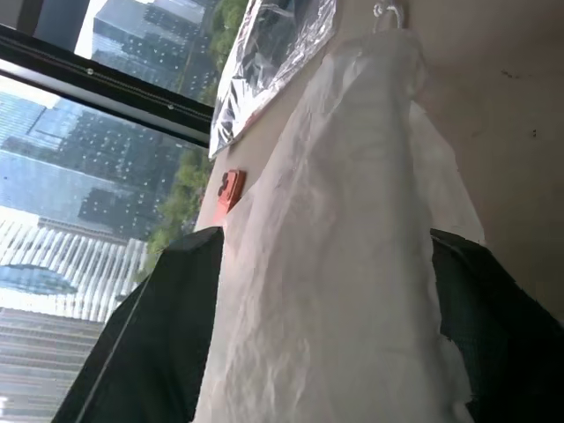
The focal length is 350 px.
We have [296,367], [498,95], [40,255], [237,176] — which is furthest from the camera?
[40,255]

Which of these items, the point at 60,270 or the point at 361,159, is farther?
the point at 60,270

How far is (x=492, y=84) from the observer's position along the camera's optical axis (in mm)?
127

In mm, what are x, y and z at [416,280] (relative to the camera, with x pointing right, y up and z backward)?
(31, -16, -81)

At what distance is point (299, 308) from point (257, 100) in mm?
335

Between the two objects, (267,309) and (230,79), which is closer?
(267,309)

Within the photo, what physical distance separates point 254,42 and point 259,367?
0.365 metres

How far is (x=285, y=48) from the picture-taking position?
340 millimetres

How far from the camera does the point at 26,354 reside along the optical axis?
35.39 inches

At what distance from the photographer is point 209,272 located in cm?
8.5

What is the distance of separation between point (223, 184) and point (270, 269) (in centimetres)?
35.2

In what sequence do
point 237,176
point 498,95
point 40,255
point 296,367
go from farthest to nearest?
point 40,255, point 237,176, point 498,95, point 296,367

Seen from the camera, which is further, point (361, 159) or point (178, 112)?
point (178, 112)

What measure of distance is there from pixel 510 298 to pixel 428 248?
2.3 centimetres

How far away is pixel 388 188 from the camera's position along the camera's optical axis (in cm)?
9.7

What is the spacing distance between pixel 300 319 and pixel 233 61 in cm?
39.8

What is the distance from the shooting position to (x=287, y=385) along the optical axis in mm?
83

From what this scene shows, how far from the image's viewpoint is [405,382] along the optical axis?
2.72 inches

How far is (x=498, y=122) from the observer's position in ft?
0.395

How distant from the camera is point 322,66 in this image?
15.7 centimetres

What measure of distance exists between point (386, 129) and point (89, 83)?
105.9 cm

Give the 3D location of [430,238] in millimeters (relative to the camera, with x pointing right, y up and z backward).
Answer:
(38, -7, -89)

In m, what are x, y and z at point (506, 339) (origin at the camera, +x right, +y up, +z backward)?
(0.042, -0.024, -0.064)
